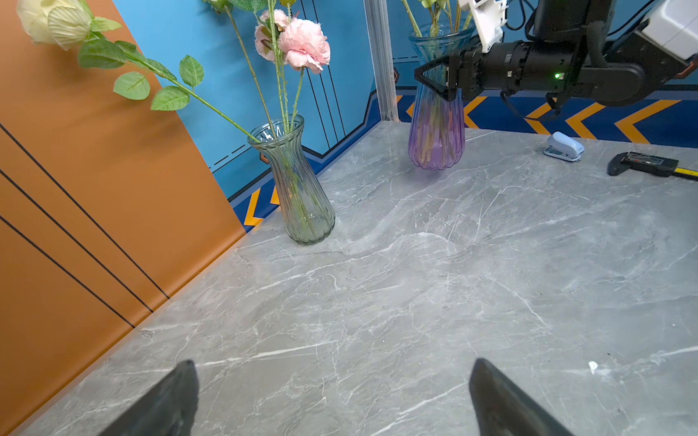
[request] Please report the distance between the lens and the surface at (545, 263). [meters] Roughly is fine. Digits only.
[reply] 0.42
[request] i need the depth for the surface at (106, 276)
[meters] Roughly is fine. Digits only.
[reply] 0.47
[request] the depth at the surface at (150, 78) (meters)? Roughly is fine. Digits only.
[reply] 0.45
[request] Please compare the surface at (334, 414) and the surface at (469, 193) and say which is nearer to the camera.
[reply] surface at (334, 414)
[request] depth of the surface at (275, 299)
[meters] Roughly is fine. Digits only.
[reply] 0.48
